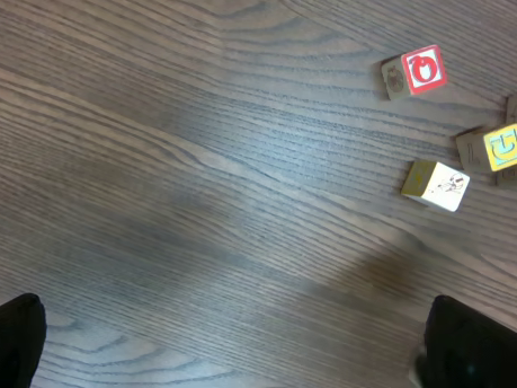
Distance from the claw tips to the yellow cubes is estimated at 28.4 centimeters.
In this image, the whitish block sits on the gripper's right.
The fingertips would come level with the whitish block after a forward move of 17.4 centimeters.
